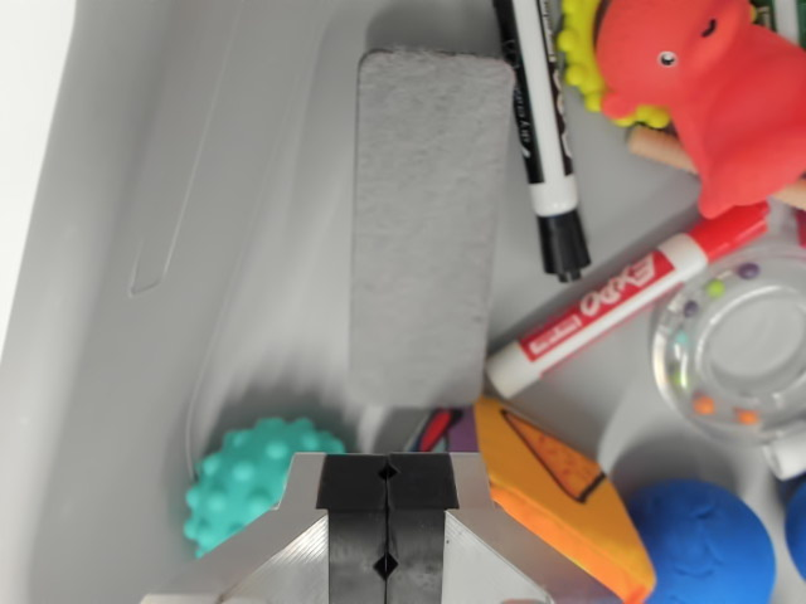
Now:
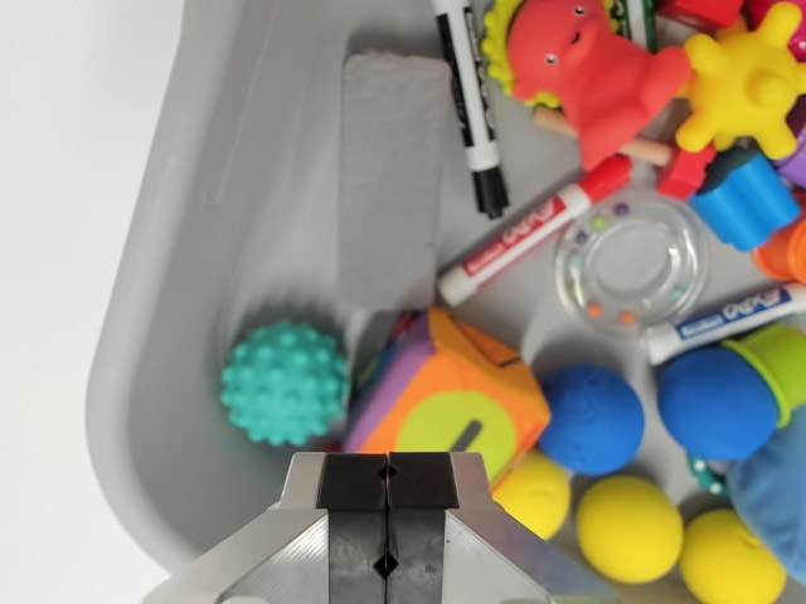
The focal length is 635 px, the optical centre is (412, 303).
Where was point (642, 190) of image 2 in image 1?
[781, 245]
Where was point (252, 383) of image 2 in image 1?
[223, 517]
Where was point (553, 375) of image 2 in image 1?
[644, 494]
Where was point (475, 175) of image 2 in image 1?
[542, 222]
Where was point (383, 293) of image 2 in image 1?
[411, 386]
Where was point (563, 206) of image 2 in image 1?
[668, 267]
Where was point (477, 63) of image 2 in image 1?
[552, 66]
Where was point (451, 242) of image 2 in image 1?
[505, 310]
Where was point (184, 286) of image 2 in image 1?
[114, 395]
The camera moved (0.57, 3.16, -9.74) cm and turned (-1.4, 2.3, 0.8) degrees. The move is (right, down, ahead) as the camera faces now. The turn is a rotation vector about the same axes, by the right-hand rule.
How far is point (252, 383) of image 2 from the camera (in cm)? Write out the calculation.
Match in image 1: (223, 517)
Lens distortion: small
With the camera's turn undone = (223, 517) rotated by (1.4, -2.3, -0.8) degrees = (199, 505)
Shift in y = 505 − 383 = 122 px
Pixels from centre = 505 − 303 = 202 px
Depth = (focal length × move down − pixels from centre × move ahead) ÷ shift = (635 × 3.16 − 202 × (-9.74)) ÷ 122 = (2006.6 − (-1967.48)) ÷ 122 = 3974.08 ÷ 122 = 32.6 cm
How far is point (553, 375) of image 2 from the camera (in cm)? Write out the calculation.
Match in image 1: (644, 494)
Lens distortion: small
With the camera's turn undone = (644, 494) rotated by (1.4, -2.3, -0.8) degrees = (616, 472)
Shift in y = 472 − 375 = 97 px
Pixels from centre = 472 − 303 = 169 px
Depth = (focal length × move down − pixels from centre × move ahead) ÷ shift = (635 × 3.16 − 169 × (-9.74)) ÷ 97 = (2006.6 − (-1646.06)) ÷ 97 = 3652.66 ÷ 97 = 37.7 cm
